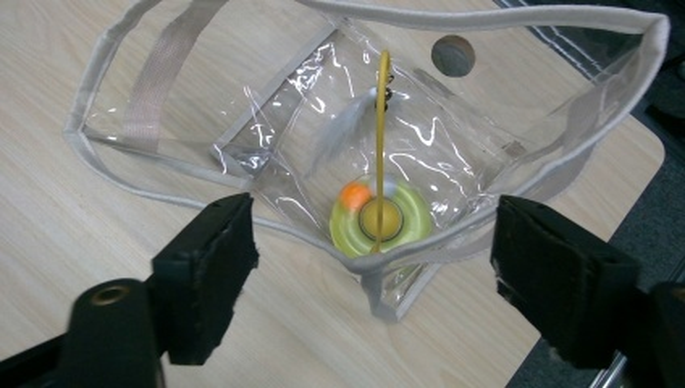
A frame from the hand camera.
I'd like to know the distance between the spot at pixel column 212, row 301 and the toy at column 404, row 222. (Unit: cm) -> ~26 cm
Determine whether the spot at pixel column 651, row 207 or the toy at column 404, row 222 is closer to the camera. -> The toy at column 404, row 222
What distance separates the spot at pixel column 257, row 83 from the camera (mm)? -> ~361 mm
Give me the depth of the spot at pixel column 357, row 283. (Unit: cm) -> ~34 cm
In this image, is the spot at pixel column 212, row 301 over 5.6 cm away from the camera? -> Yes
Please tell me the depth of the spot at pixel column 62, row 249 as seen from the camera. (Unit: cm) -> ~33 cm
